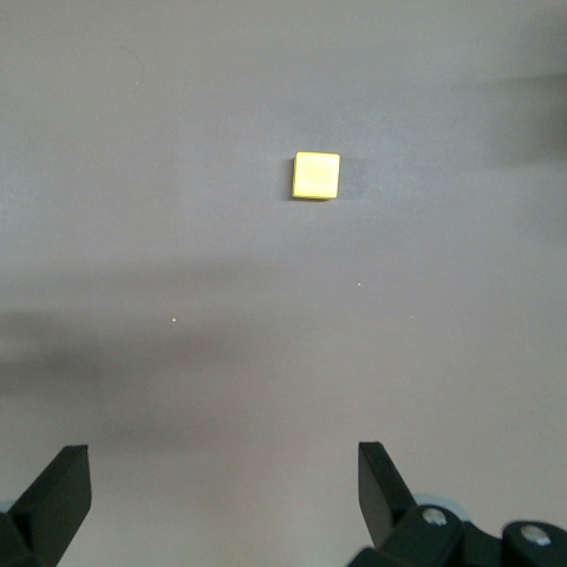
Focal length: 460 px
> How much left-right adjustment before the fingers are lined up with the yellow block at (315, 170)? Give it in cm. Leave out the unit. Use signs: + is right.
+8.5
> Report the distance the yellow block at (315, 170) lies ahead of the fingertips along the gripper's heading. Give it in cm. Leave out the unit.
38.4
> How much higher or lower than the tool line is the yellow block at (315, 170), as seen by the wrist camera? Give it in cm. Leave out the unit. Positive means down.
-14.9
